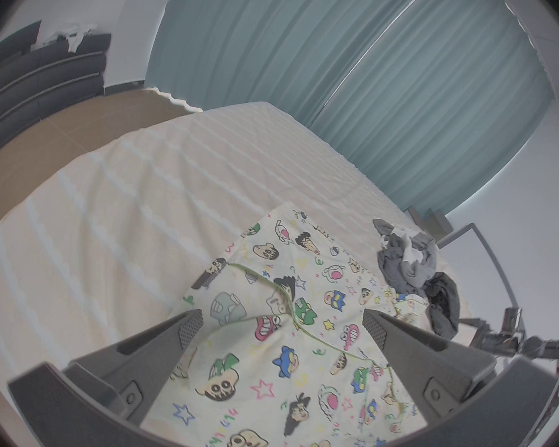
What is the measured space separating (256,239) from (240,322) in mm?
140

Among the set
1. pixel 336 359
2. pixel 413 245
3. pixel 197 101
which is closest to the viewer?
pixel 336 359

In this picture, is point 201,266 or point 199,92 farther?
point 199,92

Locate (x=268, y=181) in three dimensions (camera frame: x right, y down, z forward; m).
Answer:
(-0.029, -0.107, 0.428)

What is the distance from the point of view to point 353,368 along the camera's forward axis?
0.23 metres

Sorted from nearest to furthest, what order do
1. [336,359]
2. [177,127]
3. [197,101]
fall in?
1. [336,359]
2. [177,127]
3. [197,101]

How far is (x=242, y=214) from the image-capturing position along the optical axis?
1.033 feet

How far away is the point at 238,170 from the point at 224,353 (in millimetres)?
359

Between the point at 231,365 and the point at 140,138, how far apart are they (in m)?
0.45

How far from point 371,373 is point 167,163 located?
0.58 meters

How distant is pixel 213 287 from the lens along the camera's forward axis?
20.9cm

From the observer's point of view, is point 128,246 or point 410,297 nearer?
point 128,246

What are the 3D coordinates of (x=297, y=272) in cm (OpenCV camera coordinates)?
(3.2, 8.9, 30.2)

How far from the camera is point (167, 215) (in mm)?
234

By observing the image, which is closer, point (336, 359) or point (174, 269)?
point (174, 269)

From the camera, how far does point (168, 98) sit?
1285mm

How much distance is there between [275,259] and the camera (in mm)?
279

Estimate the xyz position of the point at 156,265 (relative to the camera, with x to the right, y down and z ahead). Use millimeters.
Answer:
(-157, 52, 187)

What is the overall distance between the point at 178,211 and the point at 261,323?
8.21 inches

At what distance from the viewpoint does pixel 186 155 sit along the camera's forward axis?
0.33 metres

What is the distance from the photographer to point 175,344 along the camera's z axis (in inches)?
2.61

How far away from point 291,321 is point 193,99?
1.84 metres

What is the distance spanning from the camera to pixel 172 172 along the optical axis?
0.936 ft
